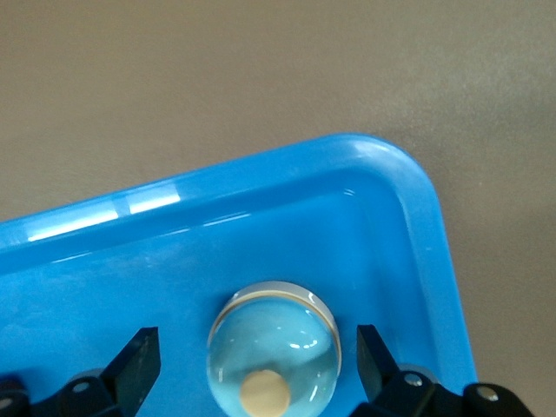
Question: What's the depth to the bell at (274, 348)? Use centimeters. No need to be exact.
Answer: 14

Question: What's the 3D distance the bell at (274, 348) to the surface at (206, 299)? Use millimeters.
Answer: 53

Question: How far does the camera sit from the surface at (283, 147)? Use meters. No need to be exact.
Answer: 0.13

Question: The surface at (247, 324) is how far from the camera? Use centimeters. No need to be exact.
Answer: 14

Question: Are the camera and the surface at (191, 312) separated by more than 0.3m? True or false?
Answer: false

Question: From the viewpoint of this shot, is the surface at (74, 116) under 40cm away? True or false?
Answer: true

